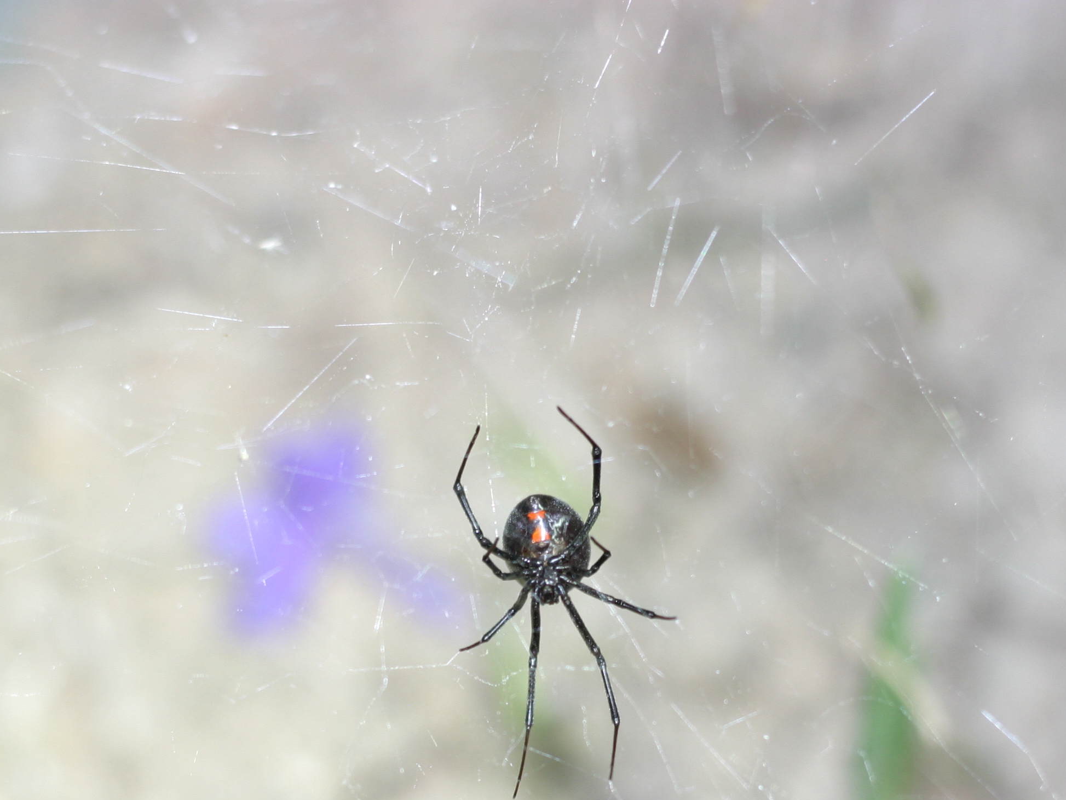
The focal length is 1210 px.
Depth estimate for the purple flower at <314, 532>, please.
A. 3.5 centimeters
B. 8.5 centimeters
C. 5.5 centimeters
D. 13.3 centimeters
D
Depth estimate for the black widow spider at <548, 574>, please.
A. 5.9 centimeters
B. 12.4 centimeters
B
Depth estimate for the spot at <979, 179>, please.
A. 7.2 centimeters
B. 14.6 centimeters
B
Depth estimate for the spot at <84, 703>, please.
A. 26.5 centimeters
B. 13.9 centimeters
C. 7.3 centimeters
B
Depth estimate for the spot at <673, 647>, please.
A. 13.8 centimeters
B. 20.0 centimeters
A
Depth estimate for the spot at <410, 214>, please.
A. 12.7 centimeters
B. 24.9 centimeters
A
